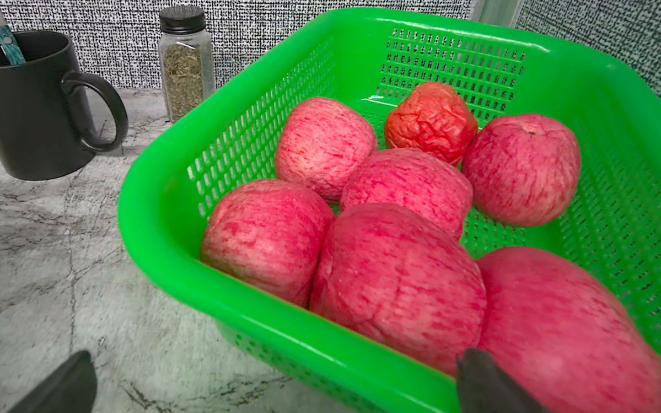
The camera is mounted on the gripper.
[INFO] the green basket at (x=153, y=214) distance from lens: 15.0 cm
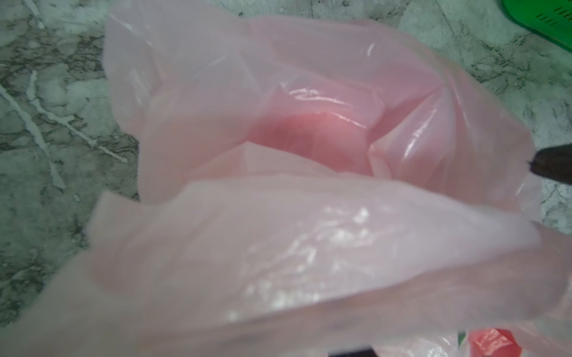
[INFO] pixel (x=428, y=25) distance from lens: 20.1 cm
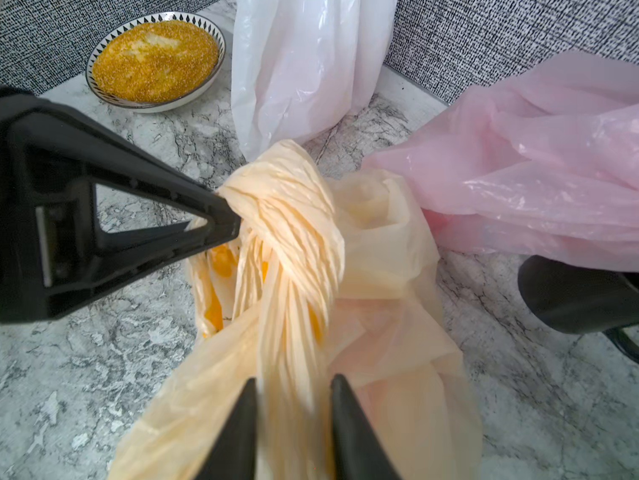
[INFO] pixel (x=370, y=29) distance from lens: 30.5 cm
